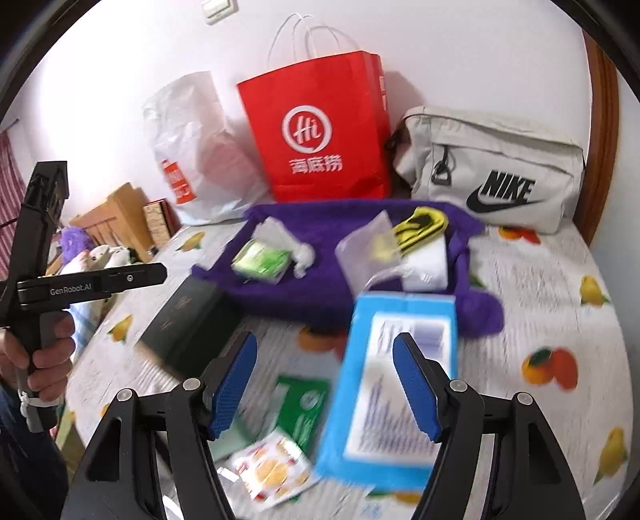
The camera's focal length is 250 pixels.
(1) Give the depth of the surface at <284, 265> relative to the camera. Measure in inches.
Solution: Depth: 13.0in.
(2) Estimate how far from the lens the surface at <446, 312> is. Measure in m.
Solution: I'd say 0.185m.
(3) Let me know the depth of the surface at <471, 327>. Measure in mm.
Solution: Estimated at 213mm.
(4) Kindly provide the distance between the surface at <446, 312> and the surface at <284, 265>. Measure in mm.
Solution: approx 217mm
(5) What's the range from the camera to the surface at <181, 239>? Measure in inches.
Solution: Approximately 20.1in.
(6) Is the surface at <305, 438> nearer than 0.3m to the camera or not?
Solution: Yep.
